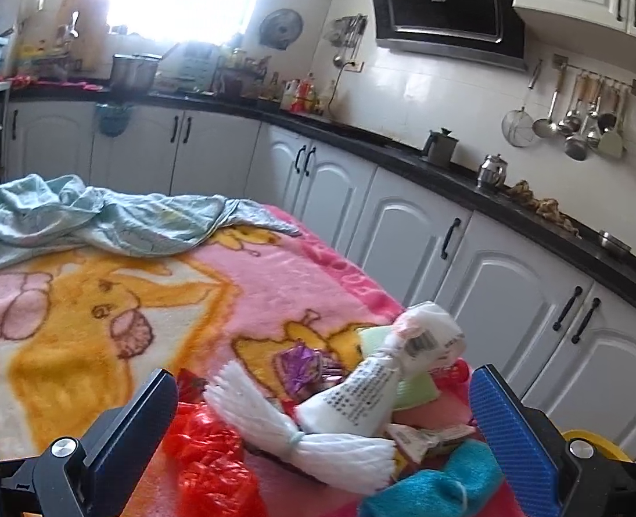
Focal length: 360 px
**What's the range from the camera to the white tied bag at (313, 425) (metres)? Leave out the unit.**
0.25

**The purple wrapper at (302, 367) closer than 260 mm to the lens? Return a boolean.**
False

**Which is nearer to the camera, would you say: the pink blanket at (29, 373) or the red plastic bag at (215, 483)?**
red plastic bag

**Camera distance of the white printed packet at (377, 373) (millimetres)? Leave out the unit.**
273

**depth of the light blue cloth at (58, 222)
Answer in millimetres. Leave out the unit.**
413

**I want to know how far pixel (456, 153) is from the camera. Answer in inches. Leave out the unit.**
61

